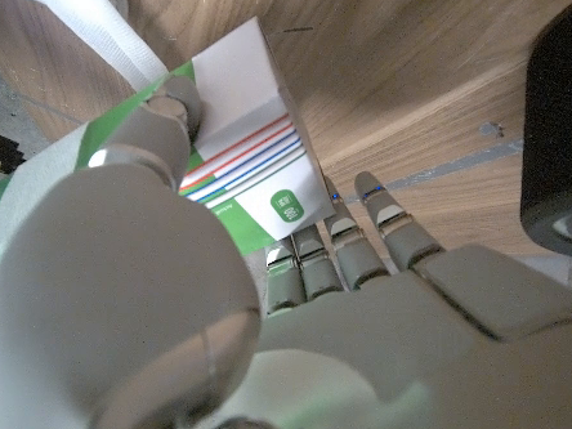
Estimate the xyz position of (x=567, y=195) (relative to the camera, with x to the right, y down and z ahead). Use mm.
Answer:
(115, -7, 117)

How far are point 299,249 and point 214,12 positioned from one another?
17.0 centimetres

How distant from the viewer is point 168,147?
8.0 centimetres

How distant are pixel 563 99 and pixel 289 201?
0.13 meters

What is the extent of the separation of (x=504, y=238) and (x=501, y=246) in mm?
32

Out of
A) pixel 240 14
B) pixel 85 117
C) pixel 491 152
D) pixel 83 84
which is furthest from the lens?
pixel 85 117

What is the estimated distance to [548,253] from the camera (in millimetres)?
395

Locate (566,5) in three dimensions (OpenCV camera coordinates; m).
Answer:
(0.139, -0.095, 0.145)

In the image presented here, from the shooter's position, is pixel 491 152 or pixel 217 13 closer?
pixel 217 13

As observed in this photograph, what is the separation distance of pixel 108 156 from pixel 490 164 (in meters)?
0.30

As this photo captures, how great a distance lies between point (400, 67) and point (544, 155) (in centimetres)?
10.6

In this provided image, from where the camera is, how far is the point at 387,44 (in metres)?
0.19

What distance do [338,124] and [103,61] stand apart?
0.24 m

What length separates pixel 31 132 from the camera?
61.8 centimetres

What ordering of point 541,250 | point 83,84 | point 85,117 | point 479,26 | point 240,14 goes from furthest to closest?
point 85,117
point 541,250
point 83,84
point 240,14
point 479,26

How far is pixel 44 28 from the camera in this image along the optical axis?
0.914ft

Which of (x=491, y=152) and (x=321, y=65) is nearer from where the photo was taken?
(x=321, y=65)

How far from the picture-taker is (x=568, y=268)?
0.39 metres

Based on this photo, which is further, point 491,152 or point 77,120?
point 77,120

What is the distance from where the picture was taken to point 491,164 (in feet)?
0.87

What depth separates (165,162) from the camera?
0.251ft

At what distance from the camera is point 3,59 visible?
1.155 feet

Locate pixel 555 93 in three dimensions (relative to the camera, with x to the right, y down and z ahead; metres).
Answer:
(0.129, -0.053, 0.138)
